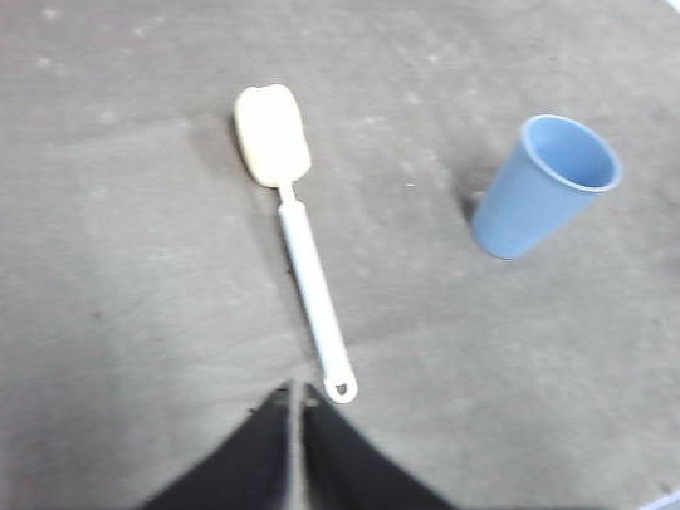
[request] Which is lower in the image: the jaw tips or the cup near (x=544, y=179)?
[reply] The jaw tips are lower in the image.
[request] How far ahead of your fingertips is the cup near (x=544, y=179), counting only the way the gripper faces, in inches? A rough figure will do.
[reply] I'd say 13 inches.
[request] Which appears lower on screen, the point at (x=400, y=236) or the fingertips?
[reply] In the image, the fingertips appear lower than the point at (x=400, y=236).
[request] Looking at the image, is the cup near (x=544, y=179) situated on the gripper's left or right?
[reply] It's right for the cup near (x=544, y=179).
